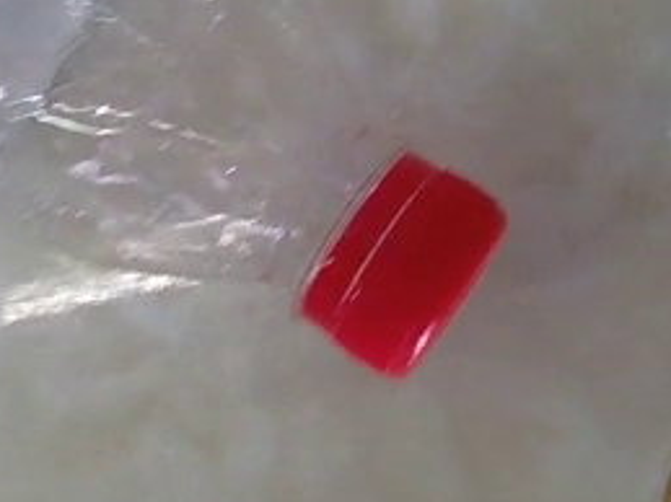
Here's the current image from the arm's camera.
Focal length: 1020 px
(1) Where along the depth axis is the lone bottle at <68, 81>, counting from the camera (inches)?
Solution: 7.1 in
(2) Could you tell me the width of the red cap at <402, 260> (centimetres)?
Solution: 2.0 cm
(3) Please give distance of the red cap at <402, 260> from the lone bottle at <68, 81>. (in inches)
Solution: 2.7 in
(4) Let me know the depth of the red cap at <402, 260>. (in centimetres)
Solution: 14.5 cm
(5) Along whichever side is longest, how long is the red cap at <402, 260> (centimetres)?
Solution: 3.0 cm
